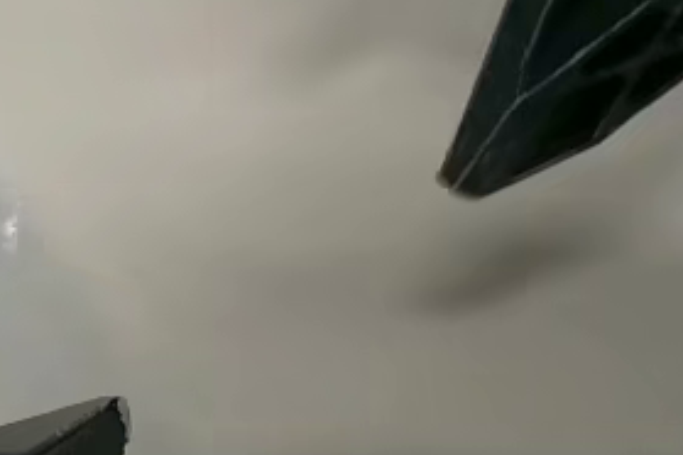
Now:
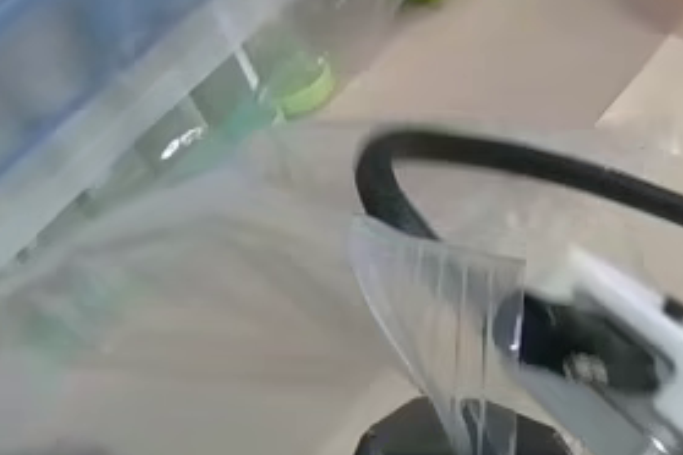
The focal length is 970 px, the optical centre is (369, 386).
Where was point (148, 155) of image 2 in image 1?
out of view
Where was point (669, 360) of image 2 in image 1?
moved
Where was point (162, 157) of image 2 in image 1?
out of view
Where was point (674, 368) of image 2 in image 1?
moved
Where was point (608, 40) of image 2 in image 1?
out of view
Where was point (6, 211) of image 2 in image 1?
out of view
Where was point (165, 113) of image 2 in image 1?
out of view
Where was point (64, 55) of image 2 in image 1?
out of view
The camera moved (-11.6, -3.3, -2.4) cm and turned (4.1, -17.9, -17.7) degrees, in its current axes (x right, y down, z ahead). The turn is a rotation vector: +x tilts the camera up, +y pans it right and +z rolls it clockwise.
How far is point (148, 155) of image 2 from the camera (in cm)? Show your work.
Same point in image 1: out of view, so can't triangulate
Depth by eye ≈ 37.3 cm
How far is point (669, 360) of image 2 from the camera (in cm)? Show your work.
Same point in image 1: it moved, so can't triangulate
Depth by eye ≈ 13.8 cm
